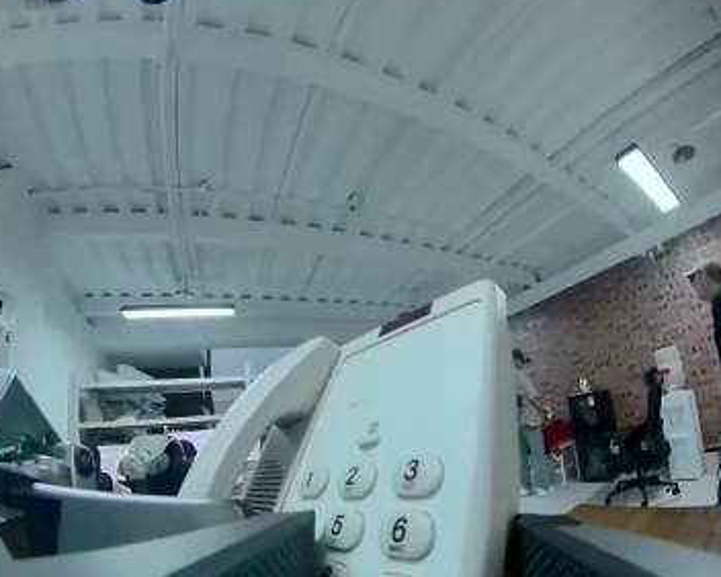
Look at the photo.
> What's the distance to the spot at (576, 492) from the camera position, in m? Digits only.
2.18
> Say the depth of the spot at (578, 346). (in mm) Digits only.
3210
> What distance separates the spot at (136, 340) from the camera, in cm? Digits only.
369
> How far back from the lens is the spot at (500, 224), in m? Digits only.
3.00
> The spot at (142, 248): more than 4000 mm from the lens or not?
No.
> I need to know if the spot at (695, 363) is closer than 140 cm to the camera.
No.
